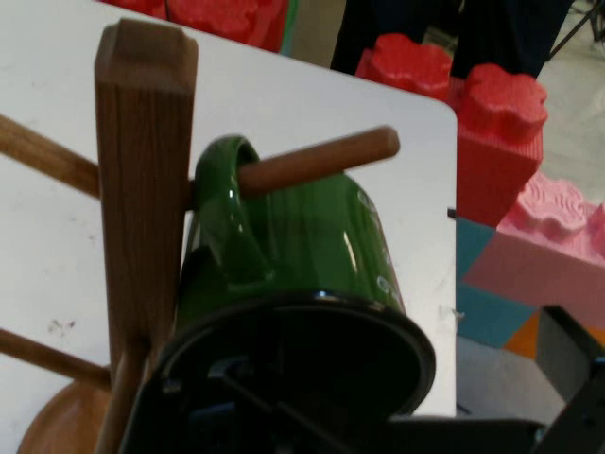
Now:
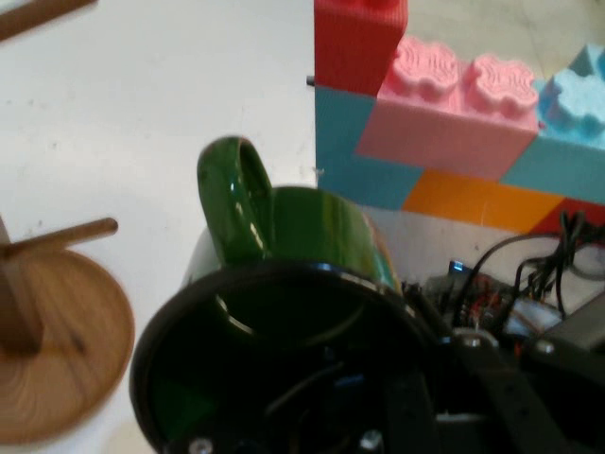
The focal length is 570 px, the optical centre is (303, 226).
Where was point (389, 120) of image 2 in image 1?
[506, 254]
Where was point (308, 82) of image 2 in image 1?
[449, 214]
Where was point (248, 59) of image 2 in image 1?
[388, 183]
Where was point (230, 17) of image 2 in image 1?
hidden
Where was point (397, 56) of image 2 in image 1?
[522, 191]
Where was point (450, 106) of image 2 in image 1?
[574, 249]
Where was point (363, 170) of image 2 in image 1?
[467, 301]
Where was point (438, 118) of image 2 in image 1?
[560, 260]
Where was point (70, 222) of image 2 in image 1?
hidden
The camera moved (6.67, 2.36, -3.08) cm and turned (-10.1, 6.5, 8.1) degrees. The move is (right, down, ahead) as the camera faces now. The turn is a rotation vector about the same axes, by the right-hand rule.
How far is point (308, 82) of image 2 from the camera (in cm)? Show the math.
Match in image 1: (449, 214)
Lens distortion: small
Without the rotation = (449, 214) rotated by (10.1, -6.5, -8.1) degrees = (374, 98)
Parallax in x = 374 - 308 = 66 px
Pixels from centre = 374 - 303 = 71 px
Depth = (focal length × move right - pixels from centre × move ahead) / parallax = (570 × 6.67 - 71 × (-3.08)) / 66 = (3801.9 - (-218.68)) / 66 = 4020.58 / 66 = 60.9 cm
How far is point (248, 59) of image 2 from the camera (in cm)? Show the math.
Match in image 1: (388, 183)
Lens distortion: small
Without the rotation = (388, 183) rotated by (10.1, -6.5, -8.1) degrees = (310, 73)
Parallax in x = 310 - 248 = 62 px
Pixels from centre = 310 - 303 = 7 px
Depth = (focal length × move right - pixels from centre × move ahead) / parallax = (570 × 6.67 - 7 × (-3.08)) / 62 = (3801.9 - (-21.56)) / 62 = 3823.46 / 62 = 61.7 cm
